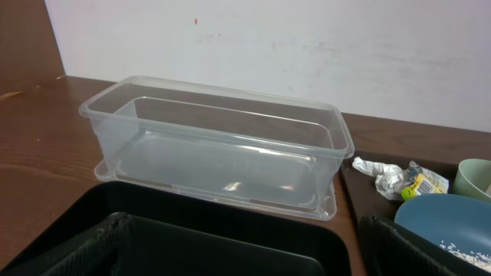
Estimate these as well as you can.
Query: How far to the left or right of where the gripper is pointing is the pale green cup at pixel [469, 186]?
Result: Right by 29 centimetres.
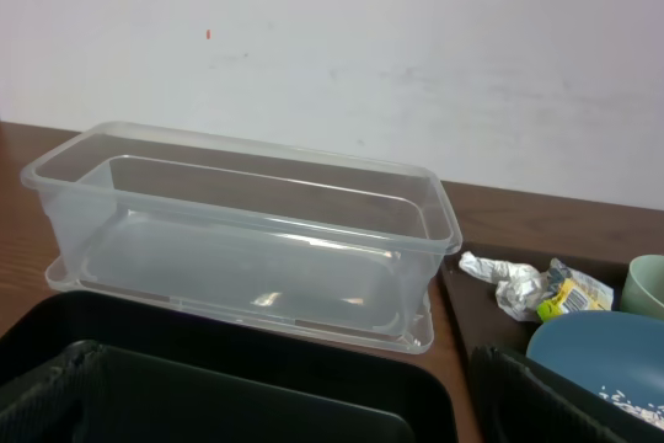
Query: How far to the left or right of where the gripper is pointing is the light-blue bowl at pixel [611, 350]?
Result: Right by 24 centimetres.
